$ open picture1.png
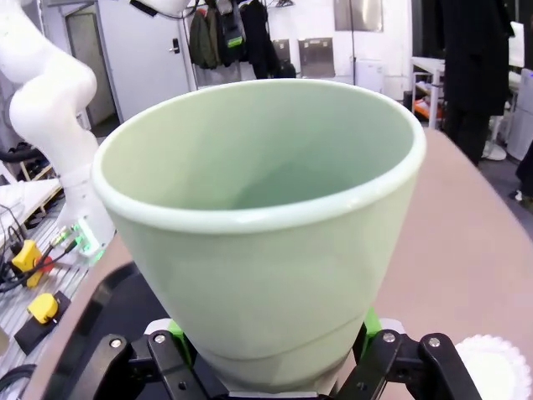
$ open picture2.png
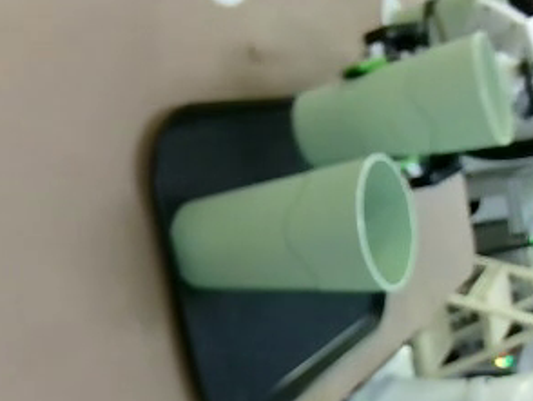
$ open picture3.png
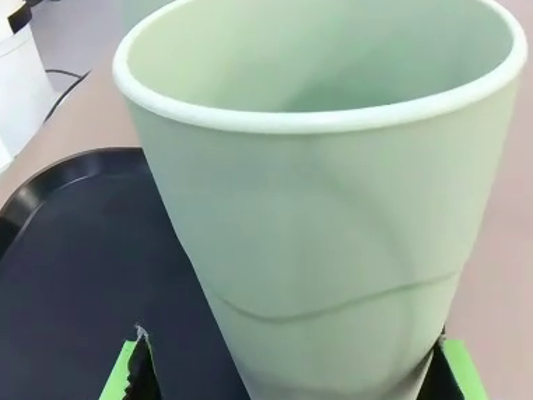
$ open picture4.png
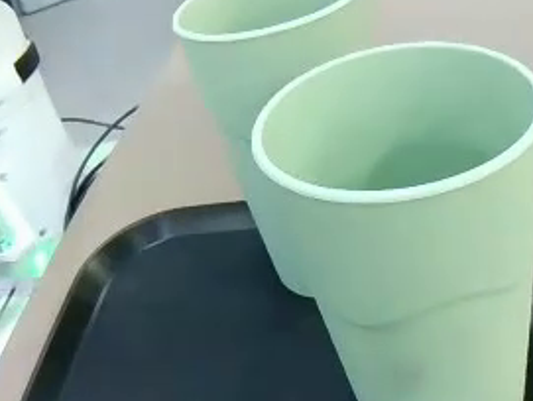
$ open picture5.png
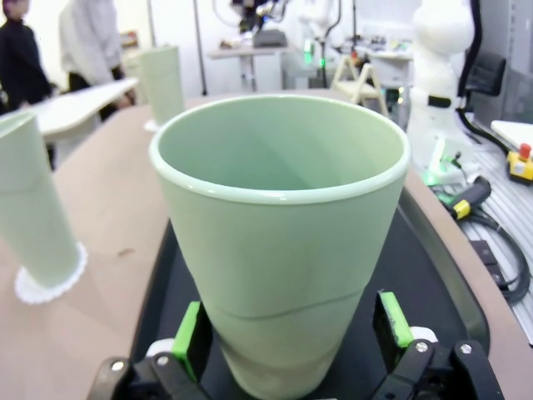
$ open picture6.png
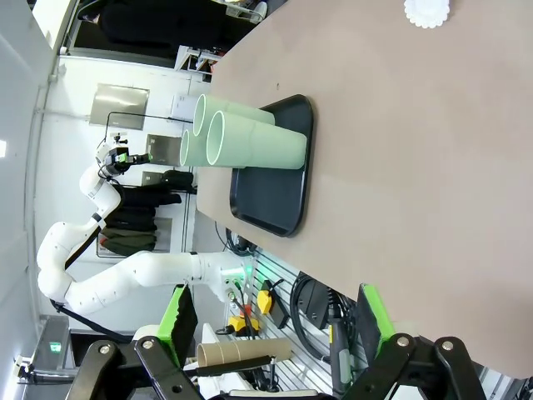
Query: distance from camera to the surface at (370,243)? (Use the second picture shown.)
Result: The depth is 45.9 centimeters.
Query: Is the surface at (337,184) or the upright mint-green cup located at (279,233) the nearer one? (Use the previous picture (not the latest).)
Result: It looks like the upright mint-green cup located at (279,233) is nearer.
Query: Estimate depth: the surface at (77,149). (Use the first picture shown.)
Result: Around 50.0 centimeters.
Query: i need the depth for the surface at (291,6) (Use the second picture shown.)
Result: Depth: 67.4 centimeters.
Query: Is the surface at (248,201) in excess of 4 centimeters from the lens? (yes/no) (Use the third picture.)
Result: yes
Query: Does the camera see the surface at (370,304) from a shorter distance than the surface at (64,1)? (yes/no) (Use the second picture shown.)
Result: no
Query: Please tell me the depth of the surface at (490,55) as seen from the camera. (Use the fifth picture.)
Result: Its depth is about 191.0 centimeters.
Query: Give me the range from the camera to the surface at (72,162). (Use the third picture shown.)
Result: Its depth is about 33.5 centimeters.
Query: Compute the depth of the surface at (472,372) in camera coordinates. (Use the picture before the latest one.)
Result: Depth: 6.8 centimeters.
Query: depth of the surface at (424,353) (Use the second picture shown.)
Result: The camera is 221.3 centimeters from the surface at (424,353).
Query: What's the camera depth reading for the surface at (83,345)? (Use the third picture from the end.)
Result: It's about 39.7 centimeters away.
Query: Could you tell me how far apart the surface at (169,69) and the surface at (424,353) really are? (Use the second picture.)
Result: Close to 192.7 centimeters.
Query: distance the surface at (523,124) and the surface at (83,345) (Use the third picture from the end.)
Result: roughly 28.7 centimeters
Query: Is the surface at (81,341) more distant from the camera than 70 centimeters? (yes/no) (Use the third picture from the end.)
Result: no
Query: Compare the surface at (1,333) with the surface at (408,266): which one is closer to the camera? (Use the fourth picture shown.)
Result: The surface at (408,266) is nearer.
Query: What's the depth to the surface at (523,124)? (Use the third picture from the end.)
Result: Estimated at 20.1 centimeters.
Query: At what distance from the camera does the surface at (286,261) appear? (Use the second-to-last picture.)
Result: I'd estimate 7.9 centimeters.
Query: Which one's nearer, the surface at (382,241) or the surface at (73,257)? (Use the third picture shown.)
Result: The surface at (382,241).
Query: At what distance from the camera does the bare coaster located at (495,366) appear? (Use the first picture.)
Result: 18.2 centimeters from the camera.
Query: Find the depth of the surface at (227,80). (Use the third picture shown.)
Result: Its depth is about 13.3 centimeters.
